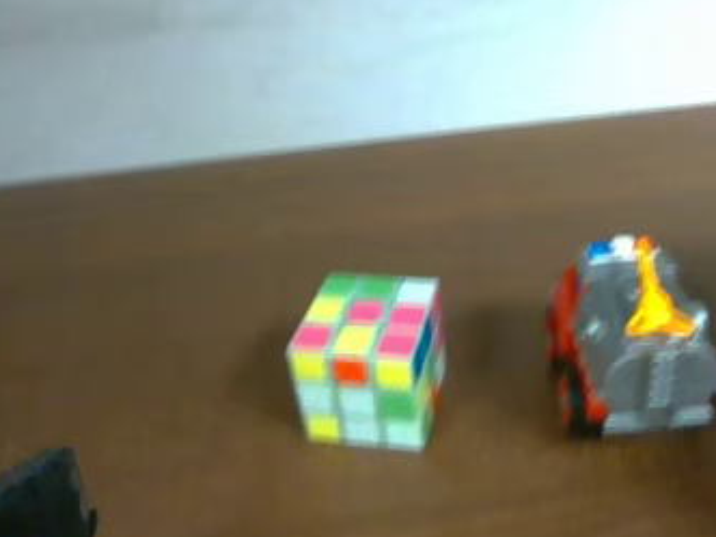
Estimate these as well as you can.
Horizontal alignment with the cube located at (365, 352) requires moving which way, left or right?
Left
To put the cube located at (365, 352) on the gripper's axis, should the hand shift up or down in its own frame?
Down
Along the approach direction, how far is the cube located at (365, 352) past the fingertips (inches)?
6.9 inches
